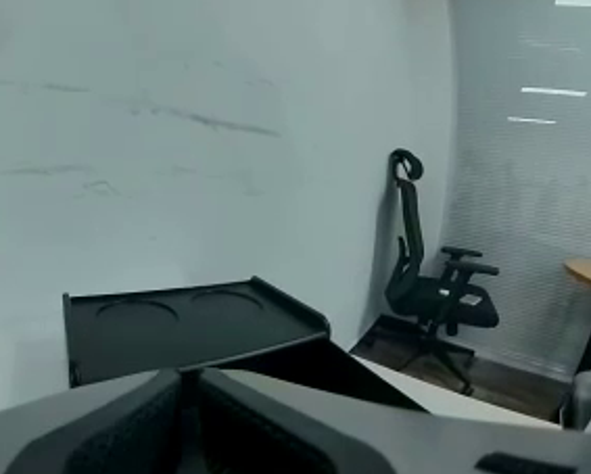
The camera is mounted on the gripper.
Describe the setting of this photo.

It is an indoor room that looks like an office, with pale walls and a dark floor.

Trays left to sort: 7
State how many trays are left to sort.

7 trays

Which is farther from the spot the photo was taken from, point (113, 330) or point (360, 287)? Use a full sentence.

When point (113, 330) and point (360, 287) are compared by camera distance, the farther is point (360, 287).

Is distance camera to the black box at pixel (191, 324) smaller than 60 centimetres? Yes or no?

Yes

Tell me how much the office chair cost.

Can't tell from the photo

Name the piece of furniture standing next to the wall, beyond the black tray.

A black office chair

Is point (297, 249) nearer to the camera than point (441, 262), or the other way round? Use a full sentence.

Between point (441, 262) and point (297, 249), the one closer to the camera is point (297, 249).

